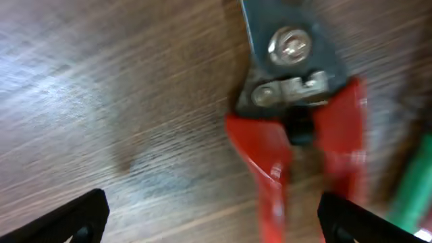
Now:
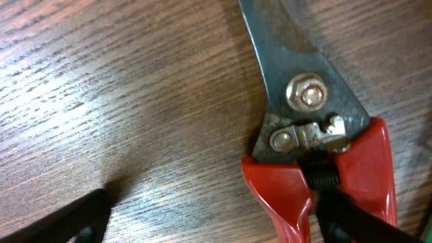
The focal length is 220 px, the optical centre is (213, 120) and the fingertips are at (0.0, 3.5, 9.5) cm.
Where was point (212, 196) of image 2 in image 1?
[201, 157]
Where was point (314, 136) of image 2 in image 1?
[296, 90]
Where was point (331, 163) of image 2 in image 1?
[313, 118]
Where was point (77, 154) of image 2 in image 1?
[67, 118]
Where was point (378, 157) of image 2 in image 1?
[356, 112]
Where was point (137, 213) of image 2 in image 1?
[131, 175]
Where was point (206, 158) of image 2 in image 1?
[194, 120]
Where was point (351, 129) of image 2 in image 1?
[331, 85]
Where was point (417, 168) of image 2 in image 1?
[394, 125]
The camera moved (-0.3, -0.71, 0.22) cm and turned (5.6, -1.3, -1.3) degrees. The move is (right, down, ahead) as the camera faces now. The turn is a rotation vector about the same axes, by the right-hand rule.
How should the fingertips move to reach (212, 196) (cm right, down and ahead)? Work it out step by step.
In image 1: (201, 157)
Lens distortion: small
Without the rotation = (201, 157) rotated by (-5.6, 1.3, 1.3) degrees = (205, 179)
Shift in y = 179 − 196 = -17 px
Pixels from centre = 179 − 120 = 59 px
Depth = (focal length × move down − pixels from centre × move ahead) ÷ shift = (220 × (-0.71) − 59 × 0.22) ÷ (-17) = (-156.2 − 12.98) ÷ (-17) = -169.18 ÷ (-17) = 10.0 cm
Right of the camera = (x − centre x) × depth ÷ focal length = (212 − 213) × 10.0 ÷ 220 = 0.0 cm
Down from the camera = (y − centre y) × depth ÷ focal length = (196 − 120) × 10.0 ÷ 220 = 3.5 cm
From the fingertips = (right, down, depth) − fingertips = (0.0, 3.5, 10.0) − (0.0, 3.5, 9.5) = (0.0, 0.0, 0.5) cm
Would the fingertips close on that exact spot? yes
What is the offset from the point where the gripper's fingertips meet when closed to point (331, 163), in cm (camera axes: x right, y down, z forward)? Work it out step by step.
In image 1: (313, 118)
Lens distortion: small
Without the rotation = (313, 118) rotated by (-5.6, 1.3, 1.3) degrees = (319, 142)
Shift in y = 142 − 163 = -21 px
Pixels from centre = 142 − 120 = 22 px
Depth = (focal length × move down − pixels from centre × move ahead) ÷ shift = (220 × (-0.71) − 22 × 0.22) ÷ (-21) = (-156.2 − 4.84) ÷ (-21) = -161.04 ÷ (-21) = 7.7 cm
Right of the camera = (x − centre x) × depth ÷ focal length = (331 − 213) × 7.7 ÷ 220 = 4.1 cm
Down from the camera = (y − centre y) × depth ÷ focal length = (163 − 120) × 7.7 ÷ 220 = 1.5 cm
From the fingertips = (right, down, depth) − fingertips = (4.1, 1.5, 7.7) − (0.0, 3.5, 9.5) = (4.1, -2.0, -1.8) cm
Would the fingertips close on that exact spot? no
